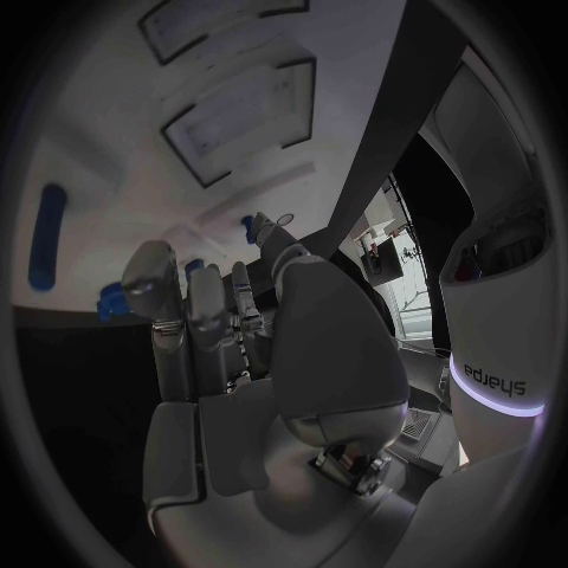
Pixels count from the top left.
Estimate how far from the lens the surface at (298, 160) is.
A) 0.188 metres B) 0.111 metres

B

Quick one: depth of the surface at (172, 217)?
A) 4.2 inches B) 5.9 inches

A

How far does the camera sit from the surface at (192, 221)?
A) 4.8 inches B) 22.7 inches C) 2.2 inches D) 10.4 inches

A

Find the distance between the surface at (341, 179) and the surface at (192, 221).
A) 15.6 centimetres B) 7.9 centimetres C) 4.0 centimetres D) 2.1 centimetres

A

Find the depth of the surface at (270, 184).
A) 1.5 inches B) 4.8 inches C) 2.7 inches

B

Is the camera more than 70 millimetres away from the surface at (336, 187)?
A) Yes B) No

A

